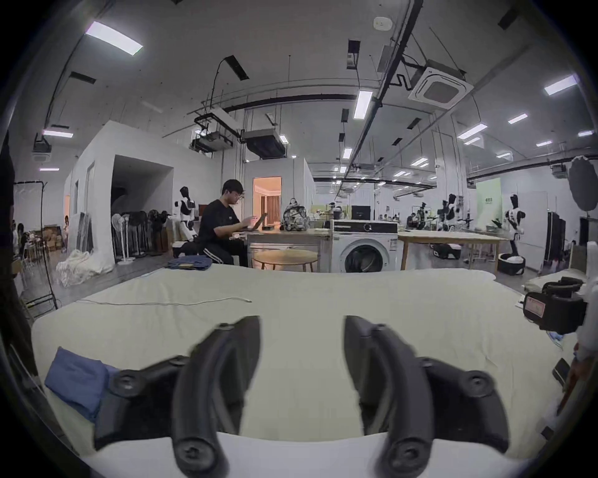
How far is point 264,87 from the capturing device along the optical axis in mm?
3716

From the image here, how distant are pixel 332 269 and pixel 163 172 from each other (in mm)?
5414

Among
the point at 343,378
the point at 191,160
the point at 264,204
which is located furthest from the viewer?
the point at 264,204

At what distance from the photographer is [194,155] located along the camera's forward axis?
15.575 feet

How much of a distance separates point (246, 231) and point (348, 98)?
12.604ft

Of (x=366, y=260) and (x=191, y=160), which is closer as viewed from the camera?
(x=366, y=260)

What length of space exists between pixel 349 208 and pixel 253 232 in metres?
6.784

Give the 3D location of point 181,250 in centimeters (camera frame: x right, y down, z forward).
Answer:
(-246.2, 24.2, 318.2)

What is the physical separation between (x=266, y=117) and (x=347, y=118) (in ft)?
11.312

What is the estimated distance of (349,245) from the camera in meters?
1.476

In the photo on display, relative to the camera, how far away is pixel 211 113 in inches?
135.56

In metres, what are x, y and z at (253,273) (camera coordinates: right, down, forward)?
(-0.256, 0.187, 0.950)

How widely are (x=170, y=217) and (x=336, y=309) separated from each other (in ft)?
12.965

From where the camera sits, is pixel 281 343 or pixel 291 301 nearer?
pixel 281 343

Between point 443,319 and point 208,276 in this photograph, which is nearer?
point 443,319

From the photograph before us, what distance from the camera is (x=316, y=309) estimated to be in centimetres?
57.8

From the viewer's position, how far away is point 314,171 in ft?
27.907

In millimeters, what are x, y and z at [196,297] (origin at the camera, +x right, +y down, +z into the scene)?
(-399, 225, 594)

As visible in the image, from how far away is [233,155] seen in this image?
5.762 meters

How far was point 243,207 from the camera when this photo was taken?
6646 mm

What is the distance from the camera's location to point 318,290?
2.451 feet

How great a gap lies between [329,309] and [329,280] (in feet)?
1.013

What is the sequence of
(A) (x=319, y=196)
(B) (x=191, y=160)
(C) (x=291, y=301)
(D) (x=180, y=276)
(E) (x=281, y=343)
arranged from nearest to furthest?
(E) (x=281, y=343) < (C) (x=291, y=301) < (D) (x=180, y=276) < (B) (x=191, y=160) < (A) (x=319, y=196)
